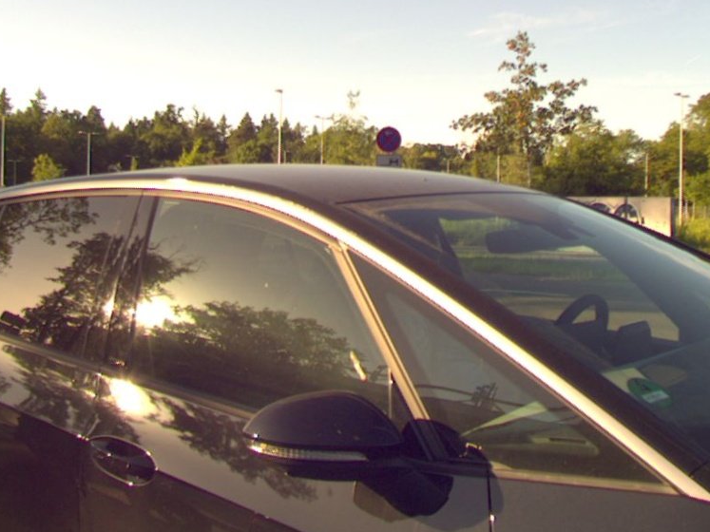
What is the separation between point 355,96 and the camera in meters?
55.4

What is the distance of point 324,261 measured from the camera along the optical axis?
3077 millimetres

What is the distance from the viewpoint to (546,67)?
29225 millimetres

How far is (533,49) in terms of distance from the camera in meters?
28.4

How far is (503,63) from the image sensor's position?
29.2m

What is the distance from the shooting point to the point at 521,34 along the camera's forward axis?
28.7 m

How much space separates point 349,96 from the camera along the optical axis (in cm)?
5536
